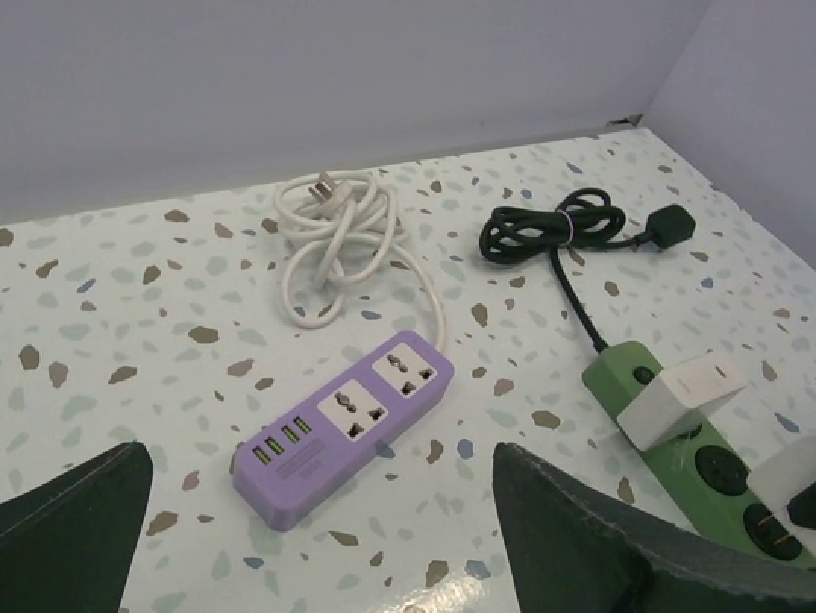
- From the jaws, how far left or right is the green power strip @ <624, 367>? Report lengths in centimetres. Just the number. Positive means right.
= 20.6
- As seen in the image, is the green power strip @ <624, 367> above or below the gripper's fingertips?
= above
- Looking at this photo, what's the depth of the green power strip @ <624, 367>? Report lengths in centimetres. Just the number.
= 42.6
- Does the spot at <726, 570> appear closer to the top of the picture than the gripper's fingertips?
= no
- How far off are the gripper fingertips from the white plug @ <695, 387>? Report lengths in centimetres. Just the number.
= 29.4
